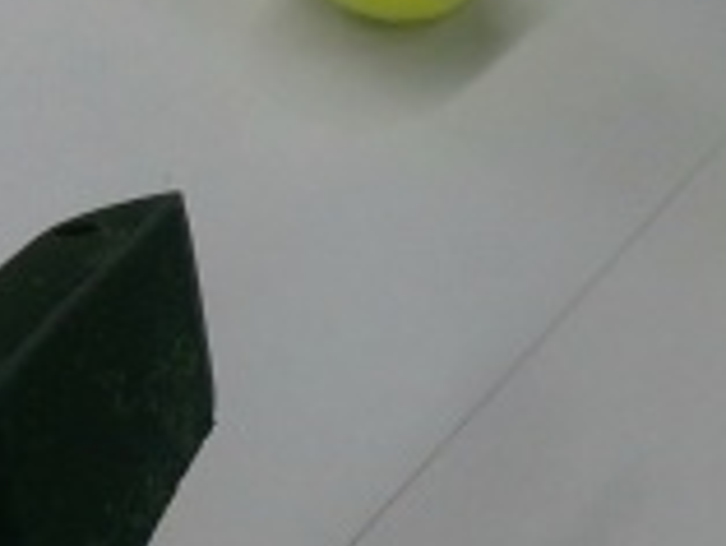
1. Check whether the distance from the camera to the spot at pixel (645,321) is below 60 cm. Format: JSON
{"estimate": true}
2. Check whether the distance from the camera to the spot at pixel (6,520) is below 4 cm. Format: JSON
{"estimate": false}
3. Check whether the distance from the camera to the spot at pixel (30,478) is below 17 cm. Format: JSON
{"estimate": true}
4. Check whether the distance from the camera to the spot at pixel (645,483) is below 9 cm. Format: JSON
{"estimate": false}
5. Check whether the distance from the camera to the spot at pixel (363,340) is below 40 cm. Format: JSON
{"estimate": true}
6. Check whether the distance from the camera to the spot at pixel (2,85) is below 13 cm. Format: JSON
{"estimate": false}
